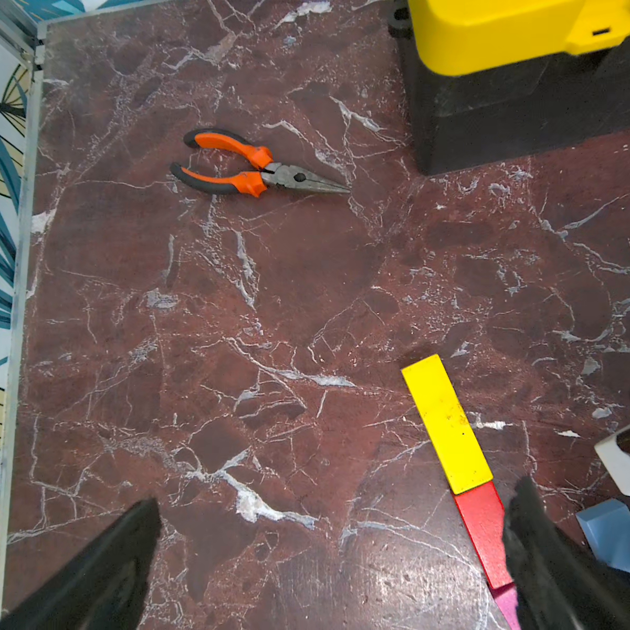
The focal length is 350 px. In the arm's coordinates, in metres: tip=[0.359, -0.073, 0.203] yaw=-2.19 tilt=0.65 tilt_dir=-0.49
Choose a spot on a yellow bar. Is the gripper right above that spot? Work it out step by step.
Yellow bar: at (450, 431)
Spot straight below the gripper: (353, 425)
Gap right in the picture ≈ 0.071 m
Gap up in the picture ≈ -0.002 m
Picture right, in the arm's axes = (cos(yaw), sin(yaw)) = (cos(-2.19), sin(-2.19)) = (-0.580, -0.814)
Picture up, in the arm's axes = (-sin(yaw), cos(yaw)) = (0.814, -0.580)
Move = gap right × picture right + gap up × picture up = 0.071 × (-0.580, -0.814) + (-0.002) × (0.814, -0.580) = (-0.043, -0.057) m
Target = tip + move = (0.359, -0.073) + (-0.043, -0.057) = (0.316, -0.130) m
Length of the move = √((-0.043)² + (-0.057)²) = 0.071 m
Lined up (within 0.02 m)? 0.071 ≥ 0.02, so no
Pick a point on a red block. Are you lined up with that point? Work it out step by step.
Red block: at (482, 510)
Spot straight below the gripper: (353, 425)
Gap right in the picture ≈ 0.090 m
Gap up in the picture ≈ -0.052 m
Picture right, in the arm's axes = (cos(yaw), sin(yaw)) = (cos(-2.19), sin(-2.19)) = (-0.580, -0.814)
Picture up, in the arm's axes = (-sin(yaw), cos(yaw)) = (0.814, -0.580)
Move = gap right × picture right + gap up × picture up = 0.090 × (-0.580, -0.814) + (-0.052) × (0.814, -0.580) = (-0.095, -0.043) m
Target = tip + move = (0.359, -0.073) + (-0.095, -0.043) = (0.264, -0.116) m
Length of the move = √((-0.095)² + (-0.043)²) = 0.104 m
Lined up (within 0.02 m)? 0.104 ≥ 0.02, so no
